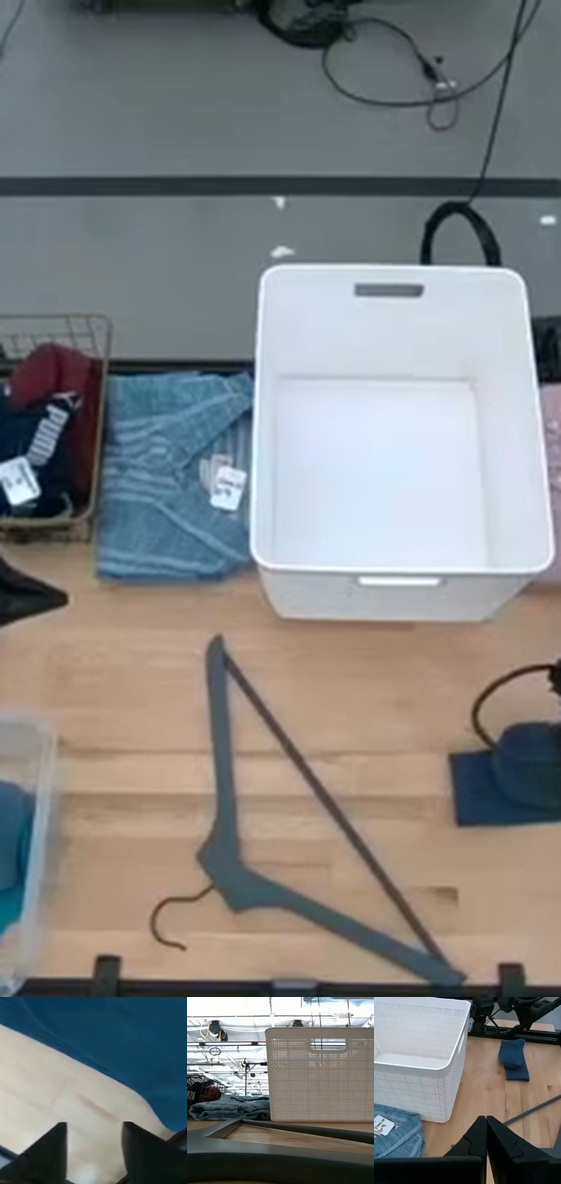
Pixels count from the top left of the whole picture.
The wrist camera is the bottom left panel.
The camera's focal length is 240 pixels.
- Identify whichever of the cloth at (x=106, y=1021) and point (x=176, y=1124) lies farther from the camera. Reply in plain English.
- Of the cloth at (x=106, y=1021) and point (x=176, y=1124), the more remote from the camera is point (x=176, y=1124).
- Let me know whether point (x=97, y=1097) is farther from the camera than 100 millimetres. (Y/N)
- Y
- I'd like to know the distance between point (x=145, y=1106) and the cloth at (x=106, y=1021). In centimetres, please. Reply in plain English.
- The 3D distance between point (x=145, y=1106) and the cloth at (x=106, y=1021) comes to 10.2 centimetres.
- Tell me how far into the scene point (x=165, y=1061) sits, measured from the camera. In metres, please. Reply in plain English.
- The camera sees point (x=165, y=1061) at a depth of 0.216 metres.
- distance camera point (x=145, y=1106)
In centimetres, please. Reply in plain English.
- Seen from the camera, point (x=145, y=1106) lies at a depth of 26.0 centimetres.
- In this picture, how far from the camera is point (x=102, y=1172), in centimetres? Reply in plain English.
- Relative to the camera, point (x=102, y=1172) sits at a depth of 32.7 centimetres.
